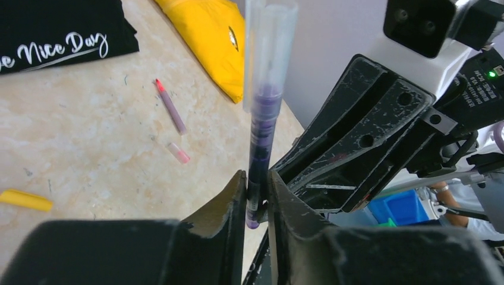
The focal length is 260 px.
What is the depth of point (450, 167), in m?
0.28
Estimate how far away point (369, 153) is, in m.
0.17
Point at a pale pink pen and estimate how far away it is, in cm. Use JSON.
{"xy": [163, 93], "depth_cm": 43.6}
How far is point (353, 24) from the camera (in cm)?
66.5
